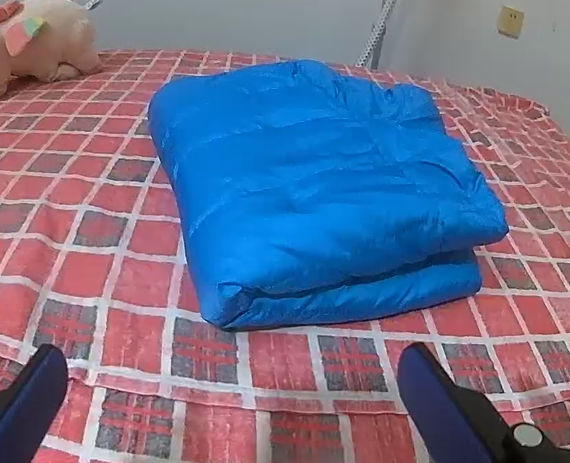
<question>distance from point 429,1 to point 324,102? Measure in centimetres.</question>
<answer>101.7 centimetres</answer>
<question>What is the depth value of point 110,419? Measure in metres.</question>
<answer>0.202 metres</answer>
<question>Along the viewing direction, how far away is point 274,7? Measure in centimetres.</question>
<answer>108.2 centimetres</answer>
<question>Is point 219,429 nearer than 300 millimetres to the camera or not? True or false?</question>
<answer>true</answer>
